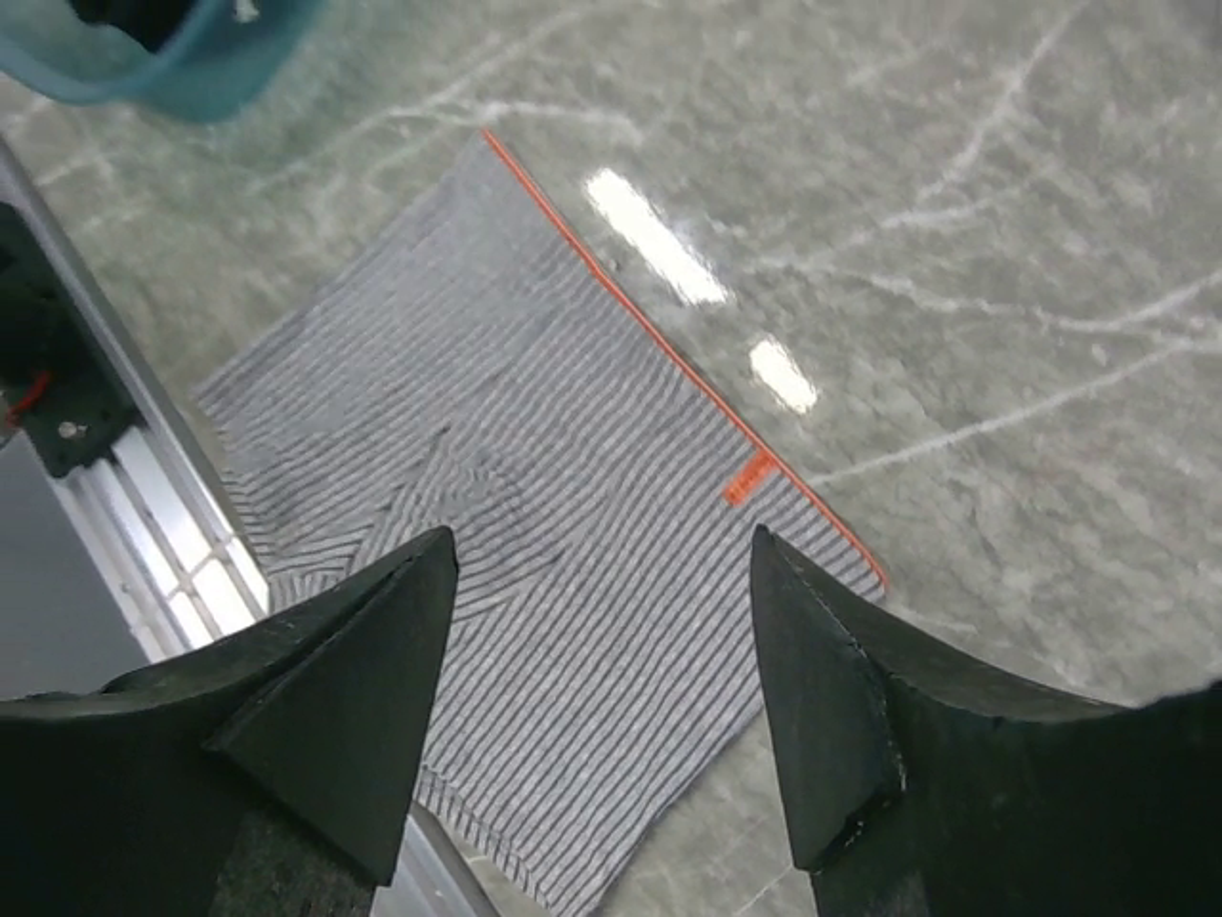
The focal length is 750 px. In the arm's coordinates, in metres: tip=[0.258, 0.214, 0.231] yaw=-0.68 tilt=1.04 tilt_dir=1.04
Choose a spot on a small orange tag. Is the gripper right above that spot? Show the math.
Small orange tag: pixel (760, 467)
Going straight down, the gripper lands at: (739, 557)
Error right in the picture ≈ 0.011 m
Error up in the picture ≈ 0.042 m
Picture right, in the arm's axes = (cos(yaw), sin(yaw)) = (cos(-0.68), sin(-0.68)) = (0.778, -0.629)
Picture up, in the arm's axes = (-sin(yaw), cos(yaw)) = (0.629, 0.778)
Move = error right × picture right + error up × picture up = 0.011 × (0.778, -0.629) + 0.042 × (0.629, 0.778) = (0.035, 0.026) m
Goal = tip + move = (0.258, 0.214) + (0.035, 0.026) = (0.293, 0.240) m
Distance to move = √(0.035² + 0.026²) = 0.044 m
Lined up (within 0.02 m)? 0.044 ≥ 0.02, so no
